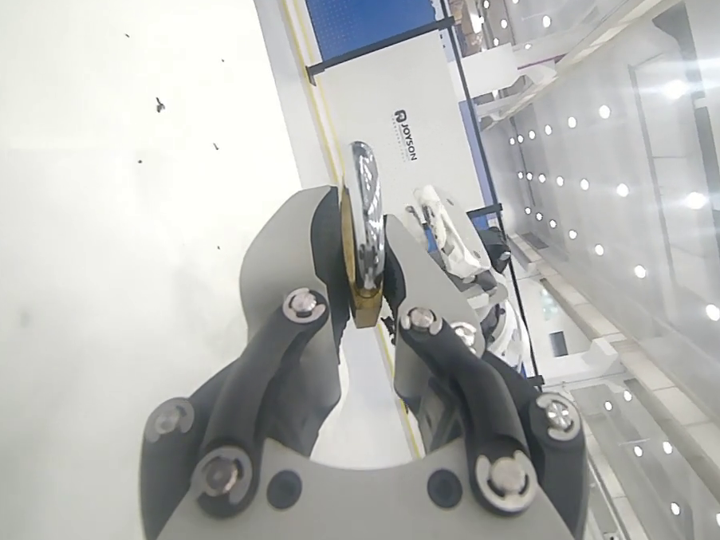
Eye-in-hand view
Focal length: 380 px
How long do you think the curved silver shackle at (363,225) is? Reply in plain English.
A ruler laid along the curved silver shackle at (363,225) would read about 0.056 m.

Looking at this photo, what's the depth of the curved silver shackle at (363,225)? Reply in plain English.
The camera is separated from the curved silver shackle at (363,225) by 0.106 m.

